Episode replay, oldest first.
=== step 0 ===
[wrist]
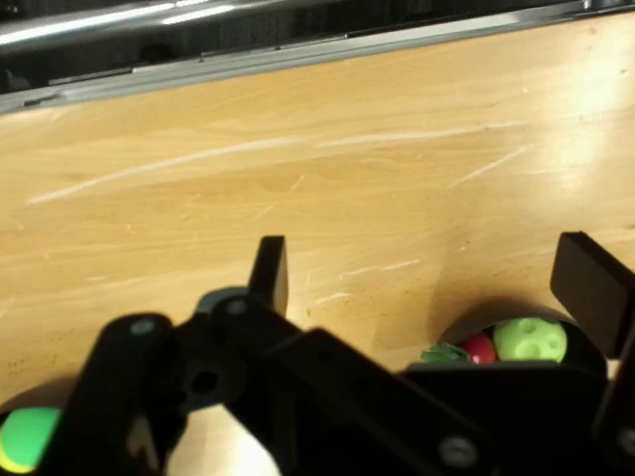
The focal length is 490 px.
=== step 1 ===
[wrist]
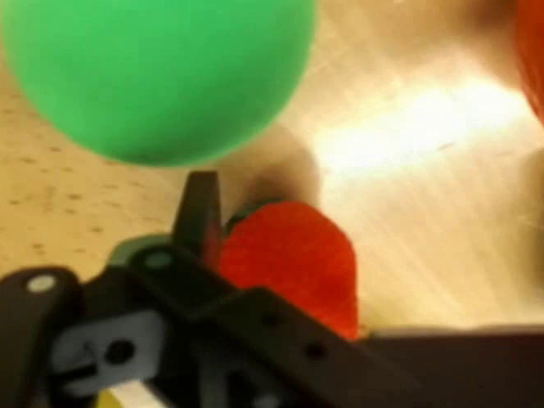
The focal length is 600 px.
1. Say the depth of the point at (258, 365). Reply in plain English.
The point at (258, 365) appears at a camera distance of 8.4 cm.
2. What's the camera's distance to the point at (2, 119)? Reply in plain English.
Seen from the camera, the point at (2, 119) lies at a depth of 15.9 cm.
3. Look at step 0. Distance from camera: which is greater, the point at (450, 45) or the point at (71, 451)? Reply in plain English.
Comparing the point at (71, 451) and the point at (450, 45), the more distant object is the point at (450, 45).
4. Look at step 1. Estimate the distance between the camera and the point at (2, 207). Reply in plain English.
From the lens, the point at (2, 207) is about 17.5 cm away.
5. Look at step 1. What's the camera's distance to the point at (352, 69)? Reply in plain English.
The estimated depth of the point at (352, 69) from the camera is 16.7 cm.
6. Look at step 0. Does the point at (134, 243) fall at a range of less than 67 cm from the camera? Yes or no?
yes
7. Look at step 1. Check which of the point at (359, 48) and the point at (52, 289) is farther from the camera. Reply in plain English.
Comparing the point at (359, 48) with the point at (52, 289), the object at greater depth is the point at (359, 48).
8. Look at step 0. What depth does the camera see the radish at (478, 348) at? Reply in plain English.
Measured from the camera, the radish at (478, 348) is 43.9 cm away.
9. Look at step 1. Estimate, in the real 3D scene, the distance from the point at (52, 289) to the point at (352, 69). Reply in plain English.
The distance of the point at (52, 289) from the point at (352, 69) is about 10.2 cm.
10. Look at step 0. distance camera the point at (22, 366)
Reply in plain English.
The point at (22, 366) lies at roughly 51.0 cm from the camera.
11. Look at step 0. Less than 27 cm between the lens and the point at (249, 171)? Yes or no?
no
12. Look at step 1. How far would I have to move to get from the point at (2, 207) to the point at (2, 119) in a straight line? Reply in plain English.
The distance from the point at (2, 207) to the point at (2, 119) is 2.9 cm.
